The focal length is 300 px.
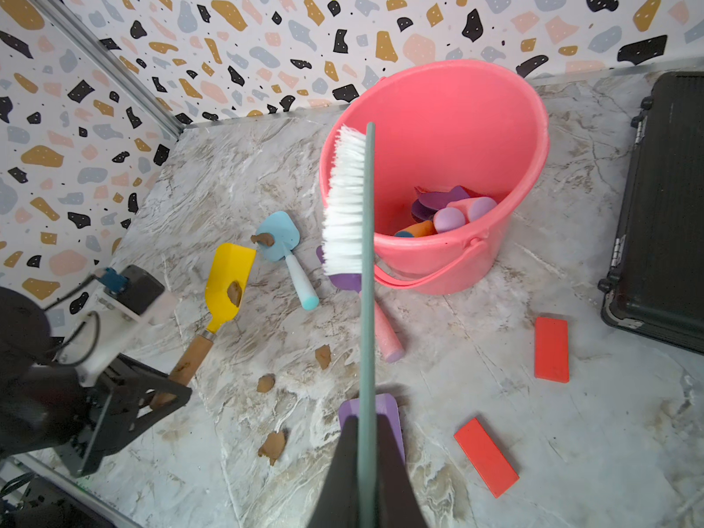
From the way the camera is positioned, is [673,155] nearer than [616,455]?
No

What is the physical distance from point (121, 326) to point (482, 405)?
1.168ft

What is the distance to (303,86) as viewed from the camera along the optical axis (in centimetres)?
64.7

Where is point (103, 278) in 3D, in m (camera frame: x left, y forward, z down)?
(0.205, 0.256, 0.011)

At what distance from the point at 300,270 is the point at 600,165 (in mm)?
439

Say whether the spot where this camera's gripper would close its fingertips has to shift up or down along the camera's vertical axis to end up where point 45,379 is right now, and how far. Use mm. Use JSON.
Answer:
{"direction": "down", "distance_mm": 29}

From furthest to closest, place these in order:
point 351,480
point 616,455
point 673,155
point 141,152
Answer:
point 141,152
point 673,155
point 616,455
point 351,480

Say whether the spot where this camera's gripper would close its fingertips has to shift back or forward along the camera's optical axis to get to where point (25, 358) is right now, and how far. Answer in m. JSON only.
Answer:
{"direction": "forward", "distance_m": 0.085}

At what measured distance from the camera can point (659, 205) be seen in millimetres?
279

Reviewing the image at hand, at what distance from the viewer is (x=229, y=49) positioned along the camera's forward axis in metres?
0.62

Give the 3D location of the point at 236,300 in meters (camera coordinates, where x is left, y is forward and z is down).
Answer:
(0.138, 0.366, 0.041)

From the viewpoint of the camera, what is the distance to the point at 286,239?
1.697 ft

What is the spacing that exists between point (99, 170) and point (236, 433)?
0.68 meters

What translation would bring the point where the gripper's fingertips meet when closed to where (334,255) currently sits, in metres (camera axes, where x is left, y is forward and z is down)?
(0.012, 0.019, -0.053)

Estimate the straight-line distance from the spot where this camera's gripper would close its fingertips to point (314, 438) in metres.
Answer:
0.32

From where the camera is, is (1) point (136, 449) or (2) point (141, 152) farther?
(2) point (141, 152)

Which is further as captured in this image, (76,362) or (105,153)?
(105,153)

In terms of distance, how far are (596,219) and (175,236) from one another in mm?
727

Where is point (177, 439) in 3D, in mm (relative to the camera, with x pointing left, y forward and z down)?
(249, 440, 234)

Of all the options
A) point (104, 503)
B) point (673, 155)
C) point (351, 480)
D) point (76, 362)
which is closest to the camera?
point (351, 480)

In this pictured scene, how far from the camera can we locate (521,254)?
1.214 feet

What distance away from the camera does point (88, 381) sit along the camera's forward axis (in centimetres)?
24.9

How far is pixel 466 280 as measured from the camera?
34.0 cm

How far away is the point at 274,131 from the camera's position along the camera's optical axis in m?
0.67

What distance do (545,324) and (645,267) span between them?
0.10 metres

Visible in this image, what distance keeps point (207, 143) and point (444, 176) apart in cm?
62.0

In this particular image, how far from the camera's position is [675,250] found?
26.1 cm
